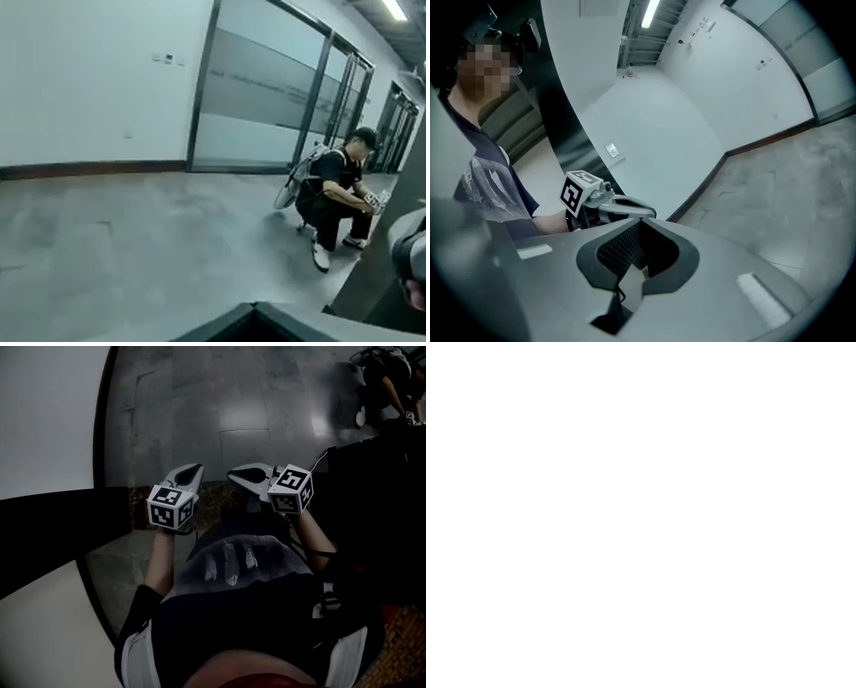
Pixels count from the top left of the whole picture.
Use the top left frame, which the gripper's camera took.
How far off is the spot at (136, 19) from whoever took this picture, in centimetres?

203.3 centimetres, roughly.

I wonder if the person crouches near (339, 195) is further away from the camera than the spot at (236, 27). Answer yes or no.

no

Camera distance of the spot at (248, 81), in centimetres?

Its depth is about 281.7 centimetres.

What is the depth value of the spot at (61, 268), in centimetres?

Around 115.7 centimetres.

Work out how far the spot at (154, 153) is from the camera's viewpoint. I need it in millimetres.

2613 millimetres.

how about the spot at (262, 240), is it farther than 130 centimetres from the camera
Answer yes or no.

yes

